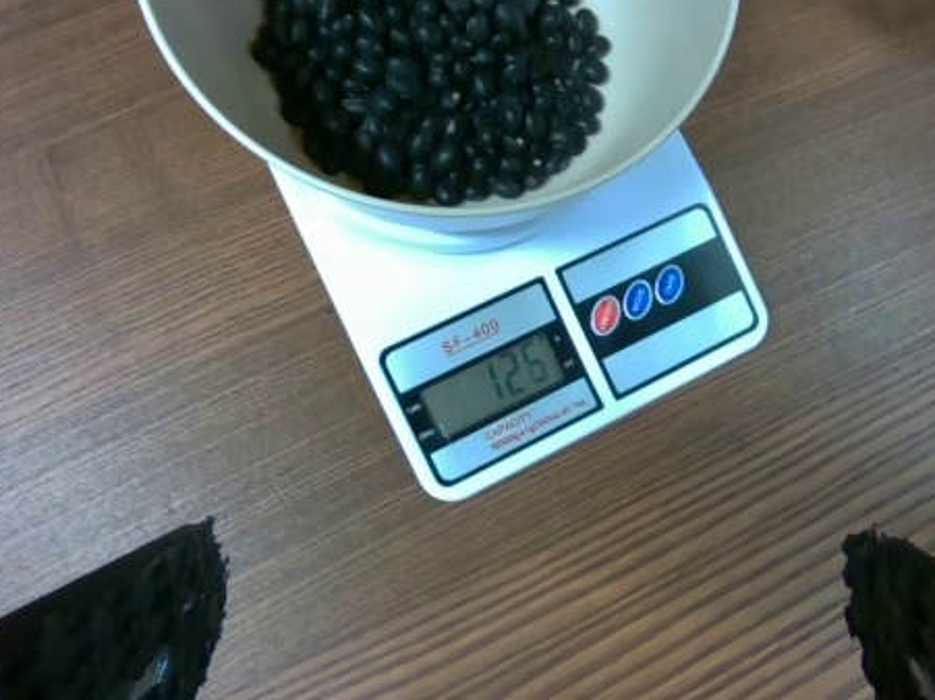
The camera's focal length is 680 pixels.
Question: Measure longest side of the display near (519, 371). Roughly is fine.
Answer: About 52 mm

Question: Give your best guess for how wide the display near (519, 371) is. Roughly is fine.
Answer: About 20 mm

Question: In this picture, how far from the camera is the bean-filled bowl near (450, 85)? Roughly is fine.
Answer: About 236 mm

